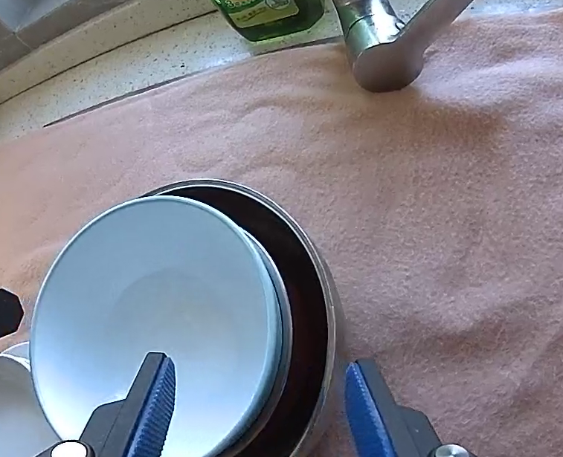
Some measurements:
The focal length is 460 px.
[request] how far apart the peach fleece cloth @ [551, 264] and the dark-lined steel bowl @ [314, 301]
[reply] 0.123 m
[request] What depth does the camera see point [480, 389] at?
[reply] 0.187 m
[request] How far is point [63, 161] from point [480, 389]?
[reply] 0.381 m
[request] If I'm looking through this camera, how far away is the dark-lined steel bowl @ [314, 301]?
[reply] 0.162 m
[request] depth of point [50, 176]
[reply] 0.387 m
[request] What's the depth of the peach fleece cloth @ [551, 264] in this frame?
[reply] 0.193 m
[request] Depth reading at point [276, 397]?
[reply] 0.147 m
